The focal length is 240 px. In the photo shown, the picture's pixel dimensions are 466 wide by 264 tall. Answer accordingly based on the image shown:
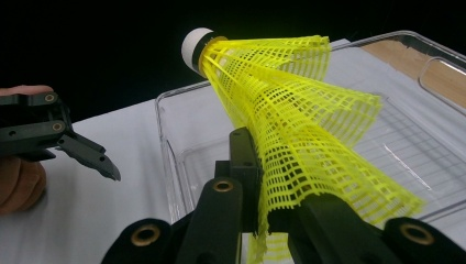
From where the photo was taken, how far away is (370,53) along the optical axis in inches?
13.81

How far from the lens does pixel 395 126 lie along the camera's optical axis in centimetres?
25.3

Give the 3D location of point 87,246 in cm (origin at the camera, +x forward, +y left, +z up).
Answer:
(19.6, 12.0, -9.4)

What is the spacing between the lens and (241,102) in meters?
0.112

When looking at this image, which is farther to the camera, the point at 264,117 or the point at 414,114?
the point at 414,114

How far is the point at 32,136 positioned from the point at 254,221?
148 mm

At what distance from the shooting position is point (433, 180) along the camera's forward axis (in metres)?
0.208

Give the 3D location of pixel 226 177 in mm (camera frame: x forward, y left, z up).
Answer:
(75, 2, -14)

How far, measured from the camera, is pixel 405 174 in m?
0.213

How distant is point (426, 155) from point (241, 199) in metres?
0.241

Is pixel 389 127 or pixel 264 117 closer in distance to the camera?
pixel 264 117

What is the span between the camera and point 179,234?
62 millimetres

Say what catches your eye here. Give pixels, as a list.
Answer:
- shuttlecock (292, 115)

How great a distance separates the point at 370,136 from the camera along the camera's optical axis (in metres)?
0.246

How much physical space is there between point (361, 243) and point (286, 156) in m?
0.033

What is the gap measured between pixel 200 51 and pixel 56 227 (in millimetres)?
199

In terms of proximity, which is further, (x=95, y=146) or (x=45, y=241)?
(x=45, y=241)

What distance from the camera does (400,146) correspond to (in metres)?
0.234
